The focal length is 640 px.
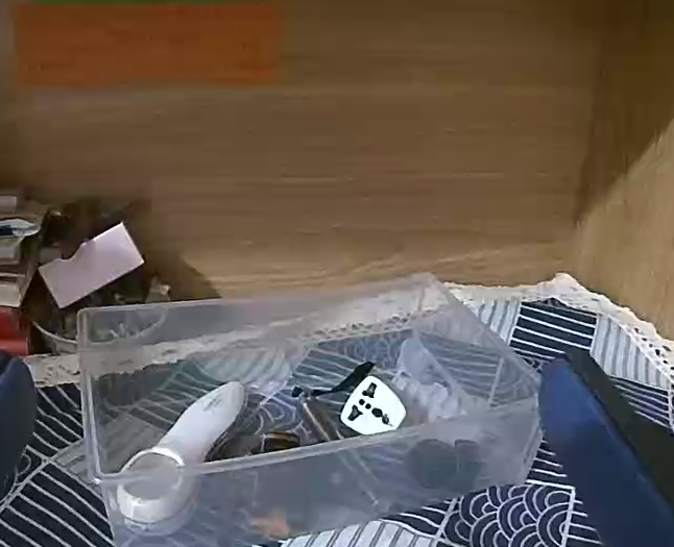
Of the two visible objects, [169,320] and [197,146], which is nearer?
[169,320]

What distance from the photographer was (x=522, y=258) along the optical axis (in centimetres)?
64.4

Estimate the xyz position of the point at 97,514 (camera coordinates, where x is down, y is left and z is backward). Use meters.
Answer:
(0.141, 0.131, -0.328)

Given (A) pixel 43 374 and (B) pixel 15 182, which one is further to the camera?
(B) pixel 15 182

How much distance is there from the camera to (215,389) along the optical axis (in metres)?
0.43

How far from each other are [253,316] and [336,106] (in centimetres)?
18.5

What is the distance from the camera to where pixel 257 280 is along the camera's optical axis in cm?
56.2

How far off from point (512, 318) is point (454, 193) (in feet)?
0.42

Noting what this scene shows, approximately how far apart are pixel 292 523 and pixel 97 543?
0.11 meters

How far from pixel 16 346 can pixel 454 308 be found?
0.31m

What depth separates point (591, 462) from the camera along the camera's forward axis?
97 mm

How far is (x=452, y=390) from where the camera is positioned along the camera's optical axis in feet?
1.53

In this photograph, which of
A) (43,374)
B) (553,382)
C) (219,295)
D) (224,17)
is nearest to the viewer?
(553,382)

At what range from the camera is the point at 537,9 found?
1.712 ft

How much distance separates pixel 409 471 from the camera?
1.119ft

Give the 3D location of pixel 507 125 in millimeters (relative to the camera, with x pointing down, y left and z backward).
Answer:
(-134, -160, -568)

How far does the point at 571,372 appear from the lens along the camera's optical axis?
10.7 cm

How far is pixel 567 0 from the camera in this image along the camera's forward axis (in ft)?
1.72

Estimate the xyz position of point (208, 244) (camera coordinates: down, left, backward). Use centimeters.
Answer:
(-2.4, 10.8, -53.2)

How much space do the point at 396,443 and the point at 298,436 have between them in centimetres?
9.5

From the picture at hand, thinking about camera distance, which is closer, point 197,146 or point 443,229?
point 197,146

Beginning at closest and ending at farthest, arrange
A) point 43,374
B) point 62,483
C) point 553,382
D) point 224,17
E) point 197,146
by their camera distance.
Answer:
point 553,382, point 62,483, point 43,374, point 224,17, point 197,146

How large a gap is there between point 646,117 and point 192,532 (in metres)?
0.49
